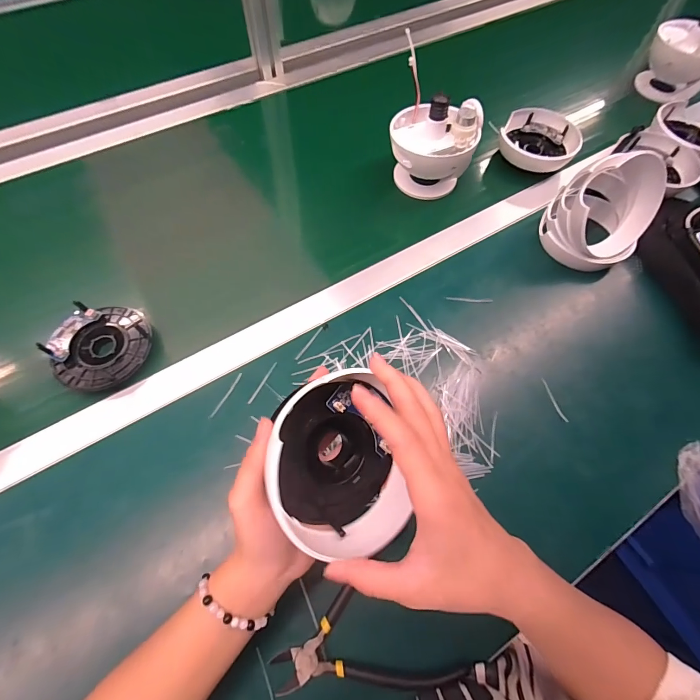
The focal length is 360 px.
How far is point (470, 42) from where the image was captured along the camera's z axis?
95.6 centimetres

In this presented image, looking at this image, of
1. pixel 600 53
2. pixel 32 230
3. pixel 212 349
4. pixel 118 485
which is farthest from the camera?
pixel 600 53

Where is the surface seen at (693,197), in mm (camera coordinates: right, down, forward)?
(517, -229, 536)

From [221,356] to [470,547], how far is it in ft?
1.043

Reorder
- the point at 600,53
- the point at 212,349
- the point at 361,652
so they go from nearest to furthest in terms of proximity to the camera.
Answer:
the point at 361,652 → the point at 212,349 → the point at 600,53

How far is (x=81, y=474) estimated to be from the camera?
1.126ft

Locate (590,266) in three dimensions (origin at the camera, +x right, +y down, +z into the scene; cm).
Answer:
(30.5, -10.6, 45.1)

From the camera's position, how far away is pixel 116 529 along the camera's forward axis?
33.4 centimetres

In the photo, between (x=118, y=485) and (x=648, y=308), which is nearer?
(x=118, y=485)

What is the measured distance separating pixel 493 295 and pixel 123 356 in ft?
1.435

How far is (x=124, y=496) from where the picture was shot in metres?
0.342

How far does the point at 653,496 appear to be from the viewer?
35.7cm

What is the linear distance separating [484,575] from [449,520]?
0.033 metres

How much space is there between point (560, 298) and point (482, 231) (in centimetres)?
13.4

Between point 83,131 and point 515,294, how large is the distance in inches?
29.52

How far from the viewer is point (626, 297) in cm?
45.4

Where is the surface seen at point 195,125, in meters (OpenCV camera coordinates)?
(-0.247, -0.359, 0.569)

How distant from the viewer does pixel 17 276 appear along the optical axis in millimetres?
532

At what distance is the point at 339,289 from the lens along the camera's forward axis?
447 mm

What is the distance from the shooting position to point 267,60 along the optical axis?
627 mm

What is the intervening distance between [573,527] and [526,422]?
4.06 inches

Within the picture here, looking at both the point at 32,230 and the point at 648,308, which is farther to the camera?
the point at 32,230

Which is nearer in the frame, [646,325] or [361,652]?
[361,652]
